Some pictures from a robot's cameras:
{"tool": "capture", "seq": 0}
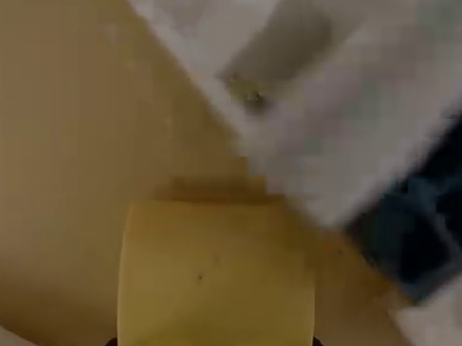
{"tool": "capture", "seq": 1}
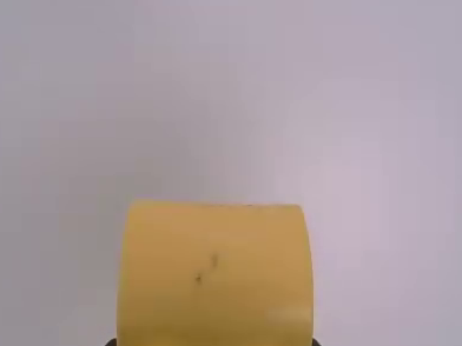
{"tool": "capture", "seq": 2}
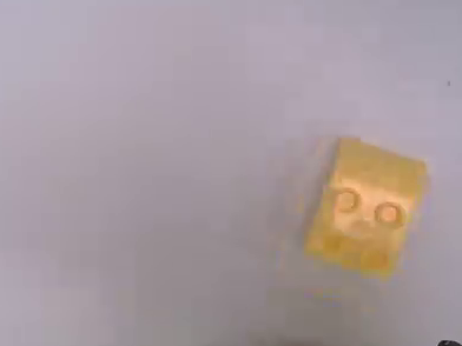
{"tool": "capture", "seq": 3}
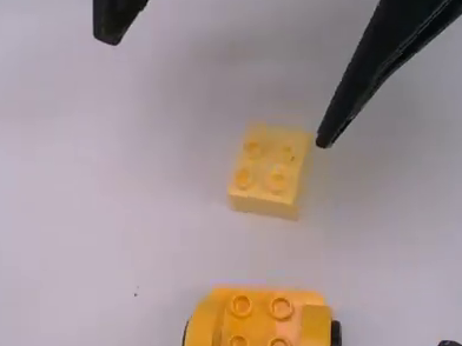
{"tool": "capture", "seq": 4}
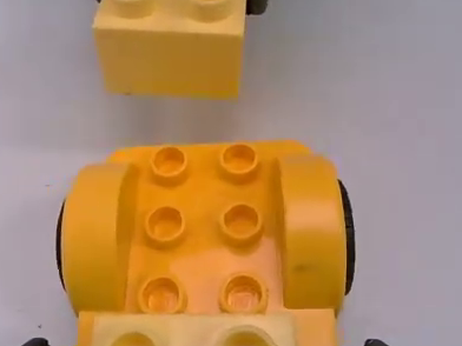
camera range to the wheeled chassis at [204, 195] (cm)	10.4
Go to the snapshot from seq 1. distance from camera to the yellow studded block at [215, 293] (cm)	7.3
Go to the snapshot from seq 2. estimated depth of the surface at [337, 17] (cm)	17.5
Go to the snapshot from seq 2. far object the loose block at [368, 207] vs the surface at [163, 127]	surface at [163, 127]
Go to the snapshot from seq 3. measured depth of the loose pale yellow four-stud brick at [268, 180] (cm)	21.2
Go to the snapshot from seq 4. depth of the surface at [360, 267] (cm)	11.7
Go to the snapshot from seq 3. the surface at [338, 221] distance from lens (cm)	21.8
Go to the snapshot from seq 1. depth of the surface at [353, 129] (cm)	20.0
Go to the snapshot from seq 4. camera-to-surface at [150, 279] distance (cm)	9.0
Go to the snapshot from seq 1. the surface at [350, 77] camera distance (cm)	20.0
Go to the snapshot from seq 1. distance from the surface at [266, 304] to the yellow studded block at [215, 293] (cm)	0.8
